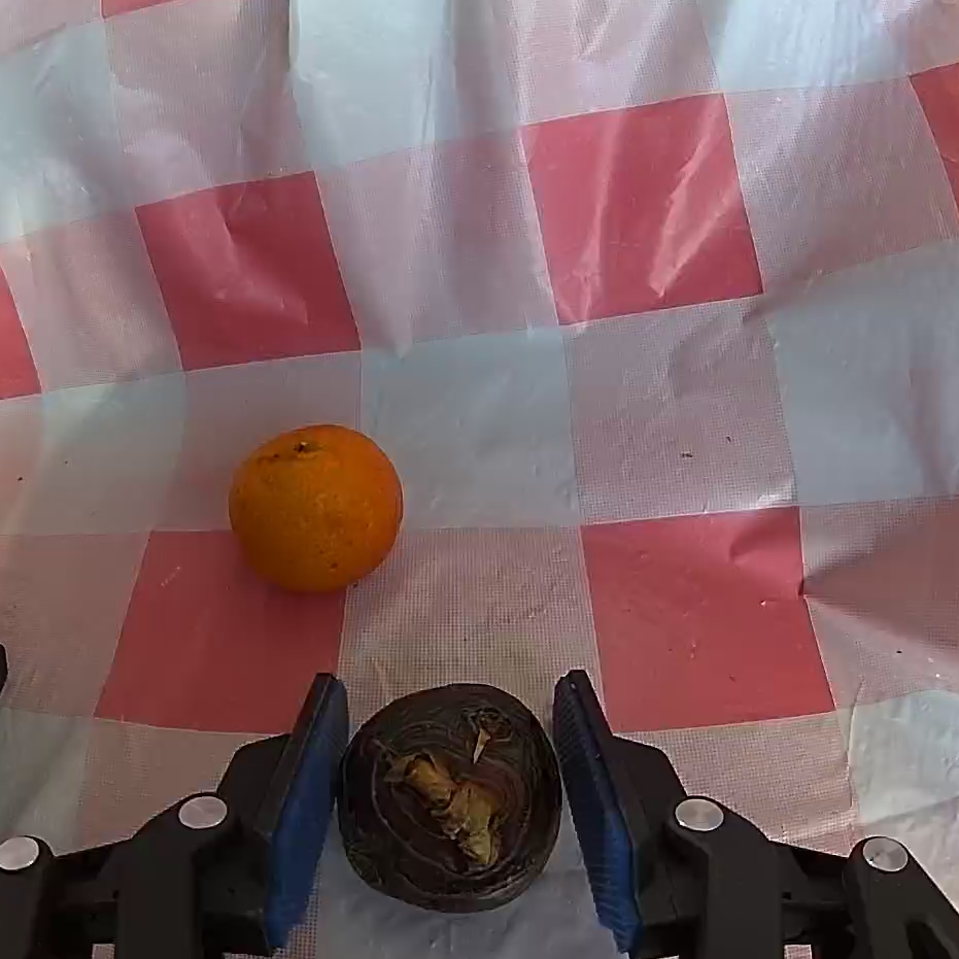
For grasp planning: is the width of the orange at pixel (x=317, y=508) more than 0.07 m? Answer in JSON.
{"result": false}
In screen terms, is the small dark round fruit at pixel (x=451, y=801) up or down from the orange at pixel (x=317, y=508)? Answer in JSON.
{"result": "down"}
